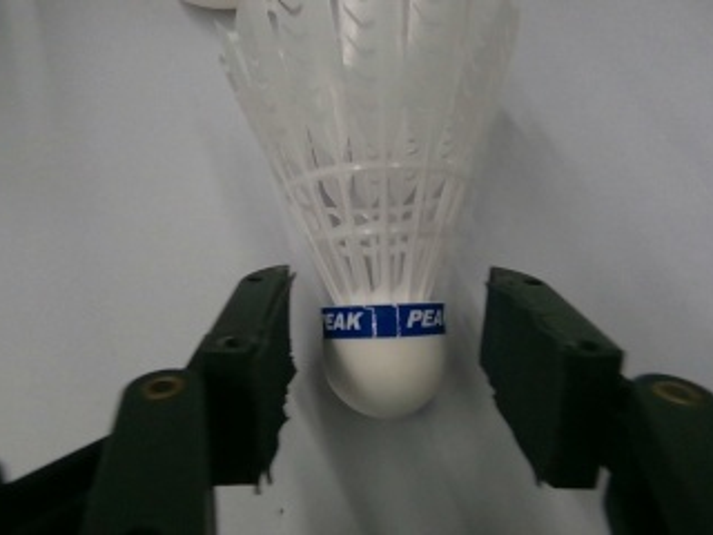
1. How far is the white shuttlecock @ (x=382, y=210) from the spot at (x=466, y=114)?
2.3 cm
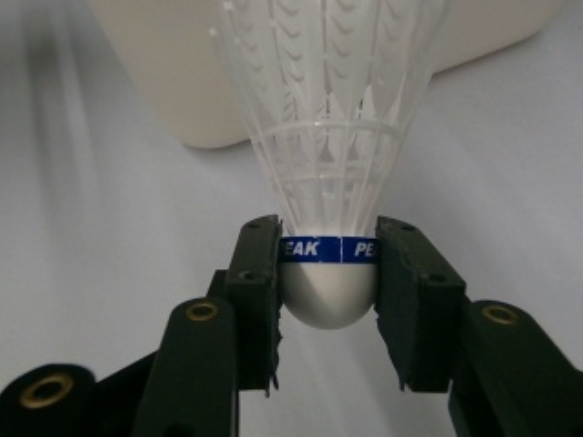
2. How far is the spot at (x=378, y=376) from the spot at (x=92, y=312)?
12.8 cm
